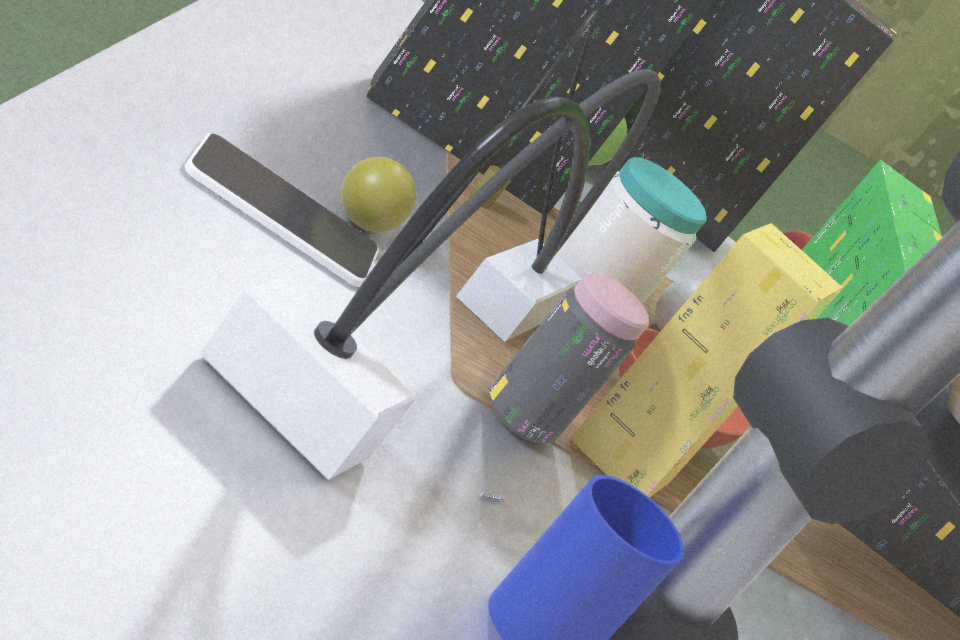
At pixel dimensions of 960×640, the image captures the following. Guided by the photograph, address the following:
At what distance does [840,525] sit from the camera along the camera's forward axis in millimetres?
1519

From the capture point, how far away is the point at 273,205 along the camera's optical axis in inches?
52.03

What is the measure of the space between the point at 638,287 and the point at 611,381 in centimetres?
8.1

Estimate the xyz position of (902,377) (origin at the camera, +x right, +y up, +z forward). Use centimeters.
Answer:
(24.5, -3.3, 107.3)

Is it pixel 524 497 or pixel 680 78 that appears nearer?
pixel 524 497

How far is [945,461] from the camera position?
3.809 ft

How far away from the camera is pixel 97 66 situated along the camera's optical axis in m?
1.341

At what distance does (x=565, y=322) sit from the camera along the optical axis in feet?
4.122

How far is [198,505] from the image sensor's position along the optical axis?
1.005 m

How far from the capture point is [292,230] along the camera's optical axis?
130.9 cm

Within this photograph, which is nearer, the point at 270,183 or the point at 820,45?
the point at 270,183

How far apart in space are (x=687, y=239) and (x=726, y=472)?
37.5 cm

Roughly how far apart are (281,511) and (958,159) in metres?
0.440

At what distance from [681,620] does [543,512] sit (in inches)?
5.09

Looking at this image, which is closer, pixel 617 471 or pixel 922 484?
pixel 617 471

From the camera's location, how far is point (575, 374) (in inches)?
49.66

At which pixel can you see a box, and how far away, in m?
[753, 96], 1.809 m

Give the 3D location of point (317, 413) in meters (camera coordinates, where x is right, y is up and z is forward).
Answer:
(-0.096, -0.055, 1.091)
